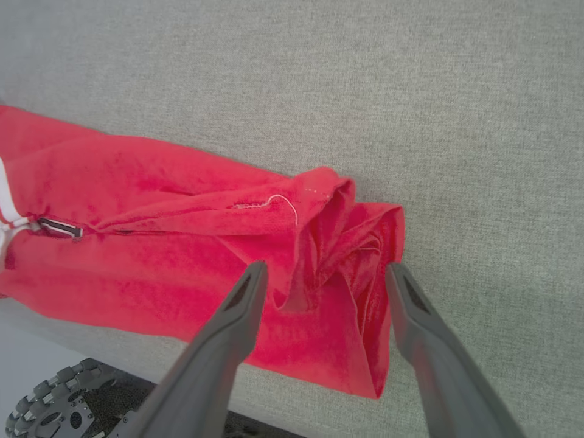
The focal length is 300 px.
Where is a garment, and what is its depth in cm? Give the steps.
Location: (147, 243)
Endpoints: (144, 333), (186, 147)
Span in the image = sqrt((186 - 144)^2 + (333 - 147)^2) = 191 px
Real span: about 12.2 cm
Distance from the camera = focal length * real span / span in the image = 300 * 12.2 / 191 = 19.2 cm
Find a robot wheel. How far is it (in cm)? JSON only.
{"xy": [55, 401], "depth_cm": 40.3}
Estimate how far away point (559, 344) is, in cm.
13.9
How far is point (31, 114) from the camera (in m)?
0.256
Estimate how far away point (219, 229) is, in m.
0.168
